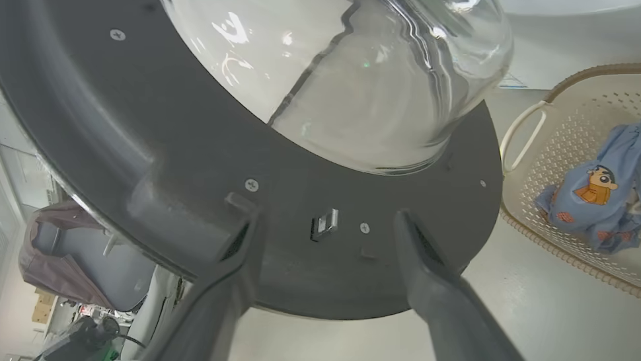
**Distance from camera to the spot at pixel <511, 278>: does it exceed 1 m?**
No.

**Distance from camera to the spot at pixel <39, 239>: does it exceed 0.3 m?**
Yes.

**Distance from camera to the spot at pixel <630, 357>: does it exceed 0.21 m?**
Yes.

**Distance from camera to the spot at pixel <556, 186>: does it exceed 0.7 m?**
No.

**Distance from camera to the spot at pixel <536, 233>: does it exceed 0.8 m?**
No.

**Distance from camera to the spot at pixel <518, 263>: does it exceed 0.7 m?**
No.

